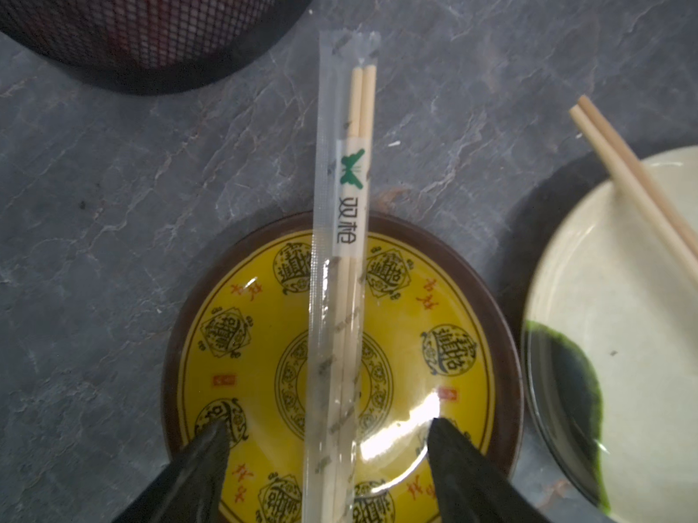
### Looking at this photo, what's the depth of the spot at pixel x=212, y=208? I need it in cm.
13.6 cm

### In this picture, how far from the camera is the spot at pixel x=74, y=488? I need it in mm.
132 mm

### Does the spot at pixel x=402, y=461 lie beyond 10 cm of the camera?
Yes

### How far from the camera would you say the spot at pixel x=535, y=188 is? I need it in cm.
14.3 cm

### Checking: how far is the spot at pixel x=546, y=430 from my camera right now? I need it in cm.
12.3 cm

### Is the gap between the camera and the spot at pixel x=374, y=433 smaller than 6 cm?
No

